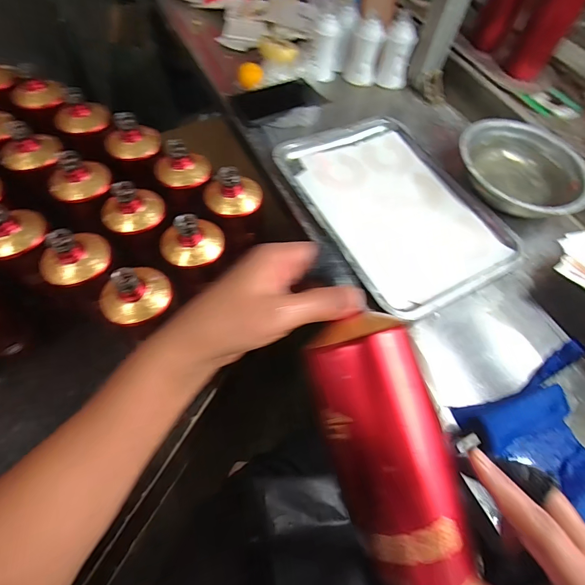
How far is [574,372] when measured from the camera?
431 mm

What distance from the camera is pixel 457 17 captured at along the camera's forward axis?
0.626 m

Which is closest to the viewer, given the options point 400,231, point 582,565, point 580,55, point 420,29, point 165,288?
point 582,565

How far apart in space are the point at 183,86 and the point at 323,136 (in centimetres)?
130.9

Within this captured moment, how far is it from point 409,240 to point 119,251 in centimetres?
46.9

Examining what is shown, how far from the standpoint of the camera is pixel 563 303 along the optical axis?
0.467m

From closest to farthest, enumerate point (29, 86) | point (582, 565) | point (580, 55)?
point (582, 565)
point (29, 86)
point (580, 55)

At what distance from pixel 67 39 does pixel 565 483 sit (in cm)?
220.2

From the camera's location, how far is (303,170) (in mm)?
569

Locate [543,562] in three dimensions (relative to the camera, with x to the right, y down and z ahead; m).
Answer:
(0.143, 0.154, 0.202)

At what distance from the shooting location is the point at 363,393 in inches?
8.98

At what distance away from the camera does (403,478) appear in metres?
0.223

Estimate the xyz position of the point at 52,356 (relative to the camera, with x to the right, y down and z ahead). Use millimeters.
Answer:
(-389, 104, 574)

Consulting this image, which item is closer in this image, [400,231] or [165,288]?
[165,288]

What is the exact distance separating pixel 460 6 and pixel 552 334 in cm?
56.9

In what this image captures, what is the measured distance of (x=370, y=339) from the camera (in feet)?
0.762

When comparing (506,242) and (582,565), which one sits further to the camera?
(506,242)

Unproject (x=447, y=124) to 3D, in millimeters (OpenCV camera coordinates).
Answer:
(301, -326, 688)

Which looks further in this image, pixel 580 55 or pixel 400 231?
pixel 580 55

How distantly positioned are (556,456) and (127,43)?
1.417m

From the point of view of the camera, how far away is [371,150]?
615 millimetres

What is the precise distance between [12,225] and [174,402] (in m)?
0.368

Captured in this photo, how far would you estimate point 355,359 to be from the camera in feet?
0.759
